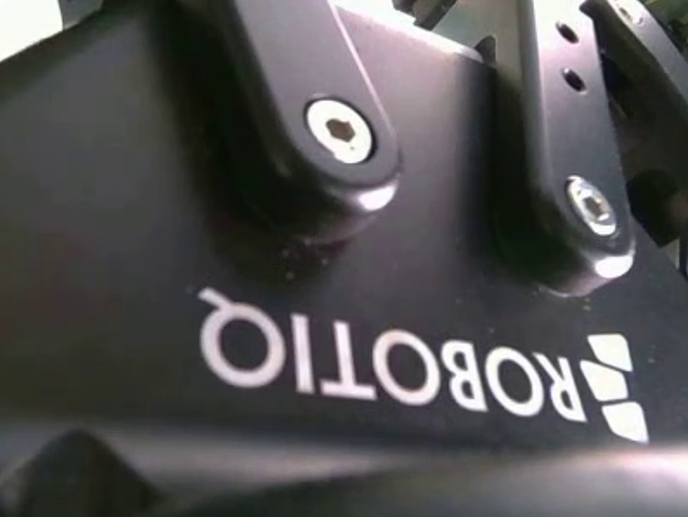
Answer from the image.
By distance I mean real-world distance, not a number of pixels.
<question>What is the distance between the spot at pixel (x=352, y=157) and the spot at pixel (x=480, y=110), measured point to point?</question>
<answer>0.038 m.</answer>
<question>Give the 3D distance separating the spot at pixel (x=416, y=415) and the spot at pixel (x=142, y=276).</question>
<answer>0.031 m.</answer>
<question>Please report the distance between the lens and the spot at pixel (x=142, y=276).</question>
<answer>0.064 m.</answer>
